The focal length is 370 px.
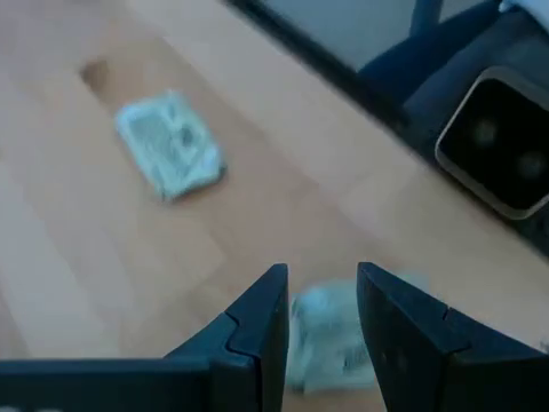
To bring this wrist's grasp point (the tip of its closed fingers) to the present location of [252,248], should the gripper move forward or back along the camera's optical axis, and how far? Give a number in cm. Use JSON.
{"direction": "forward", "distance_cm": 2.8}

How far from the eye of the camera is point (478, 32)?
0.668 ft

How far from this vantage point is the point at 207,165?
0.158 m

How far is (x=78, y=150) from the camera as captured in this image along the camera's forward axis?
164 mm

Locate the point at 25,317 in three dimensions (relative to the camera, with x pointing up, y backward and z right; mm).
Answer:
(-38, -126, -84)

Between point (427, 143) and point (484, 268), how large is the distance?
0.192 feet

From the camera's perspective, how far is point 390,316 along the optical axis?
77 millimetres

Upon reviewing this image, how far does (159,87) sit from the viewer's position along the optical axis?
18.4 centimetres

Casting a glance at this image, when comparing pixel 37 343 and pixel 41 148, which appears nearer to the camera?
pixel 37 343

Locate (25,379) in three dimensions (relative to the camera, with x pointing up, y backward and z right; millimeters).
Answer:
(-16, -35, -24)

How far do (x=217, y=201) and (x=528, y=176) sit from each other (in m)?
0.111

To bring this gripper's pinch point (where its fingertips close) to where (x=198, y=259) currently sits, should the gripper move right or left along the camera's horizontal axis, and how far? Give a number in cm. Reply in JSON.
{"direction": "left", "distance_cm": 4.1}

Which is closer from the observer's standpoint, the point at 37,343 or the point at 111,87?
the point at 37,343

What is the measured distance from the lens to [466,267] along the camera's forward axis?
131mm

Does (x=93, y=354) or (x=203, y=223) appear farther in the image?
(x=203, y=223)

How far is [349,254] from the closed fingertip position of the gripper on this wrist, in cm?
2.9

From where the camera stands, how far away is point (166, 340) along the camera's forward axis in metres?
0.121

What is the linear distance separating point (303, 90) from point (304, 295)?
0.102 meters

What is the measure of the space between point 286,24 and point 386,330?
0.597ft

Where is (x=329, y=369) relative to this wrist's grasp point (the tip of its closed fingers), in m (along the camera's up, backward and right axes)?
(-0.030, -0.004, 0.004)

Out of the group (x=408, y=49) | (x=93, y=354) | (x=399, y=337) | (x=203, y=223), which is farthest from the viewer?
(x=408, y=49)

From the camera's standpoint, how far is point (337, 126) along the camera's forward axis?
168mm

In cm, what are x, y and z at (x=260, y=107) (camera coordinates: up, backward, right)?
(4.6, -17.5, -0.7)

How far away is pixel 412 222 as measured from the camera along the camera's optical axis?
0.141 meters

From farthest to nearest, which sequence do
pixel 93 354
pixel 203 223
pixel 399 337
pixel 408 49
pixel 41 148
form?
pixel 408 49 → pixel 41 148 → pixel 203 223 → pixel 93 354 → pixel 399 337

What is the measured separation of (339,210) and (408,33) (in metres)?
0.124

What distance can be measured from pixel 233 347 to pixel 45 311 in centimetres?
9.9
